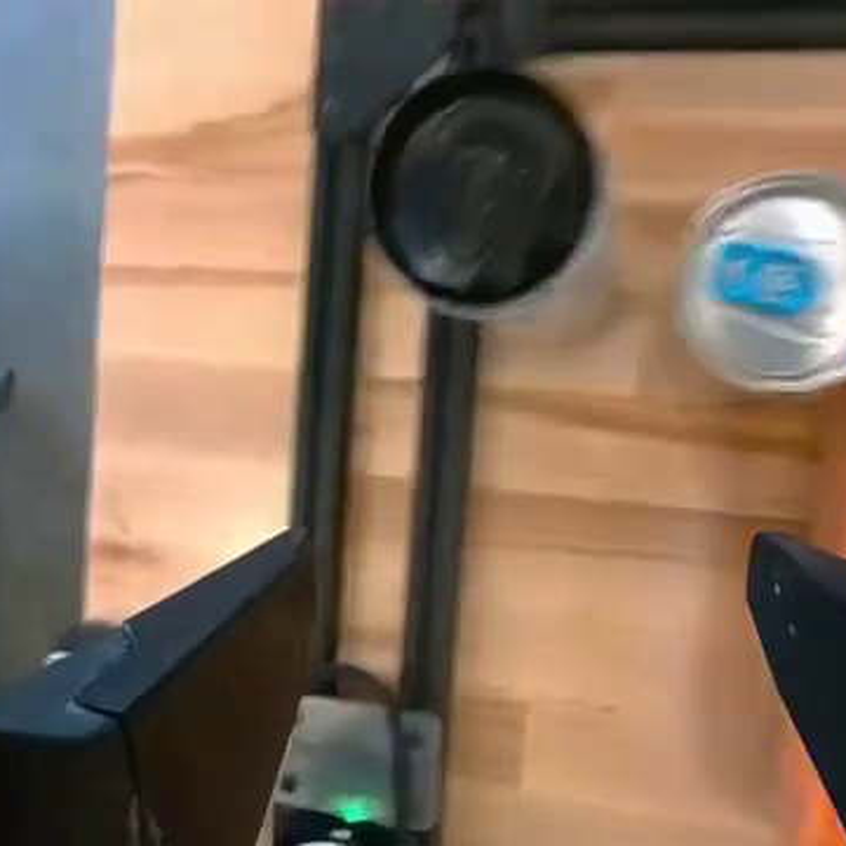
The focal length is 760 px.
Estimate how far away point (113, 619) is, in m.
0.37
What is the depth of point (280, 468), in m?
0.35
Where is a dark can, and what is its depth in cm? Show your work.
Location: (480, 182)
Edge pixels: (392, 263), (573, 113)
Apparent size = √((573 - 392)² + (263 - 113)²) = 235 px
Physical size ≈ 5.2 cm
Depth = focal length · physical size / apparent size = 760 · 5.2 / 235 = 16.8 cm
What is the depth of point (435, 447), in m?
0.32
